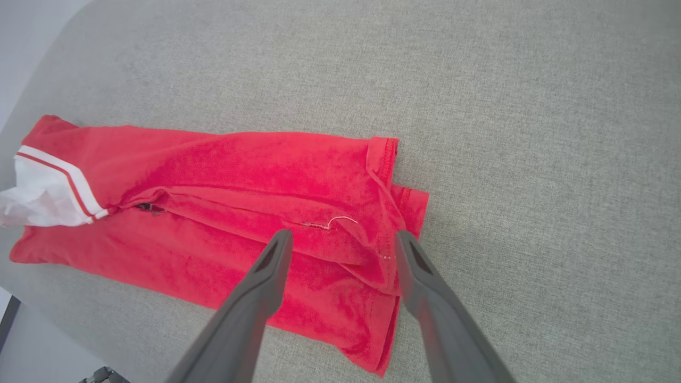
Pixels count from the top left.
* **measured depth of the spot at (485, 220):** 18.3 cm
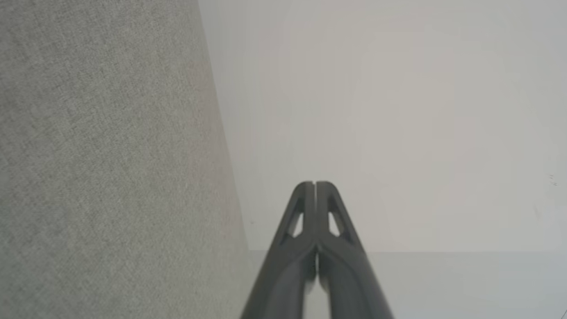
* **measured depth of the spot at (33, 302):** 16.8 cm
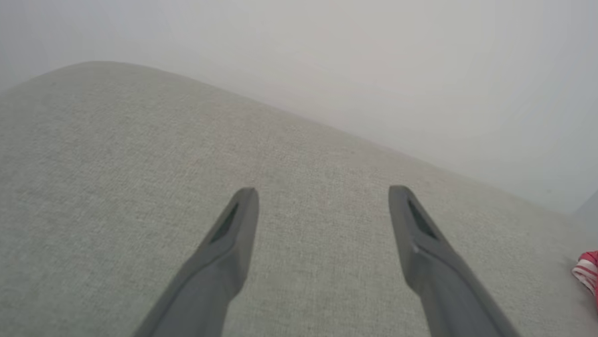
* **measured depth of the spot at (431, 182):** 36.9 cm
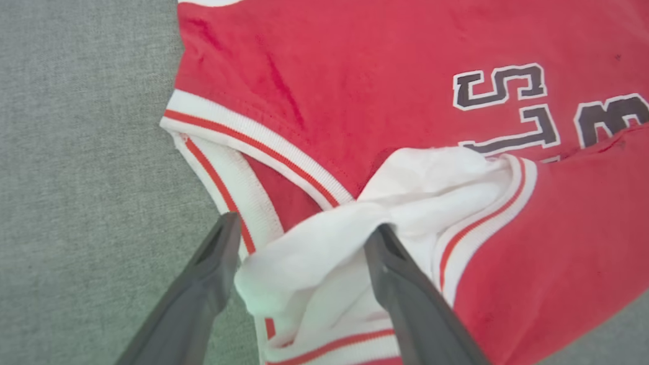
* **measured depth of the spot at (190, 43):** 14.5 cm
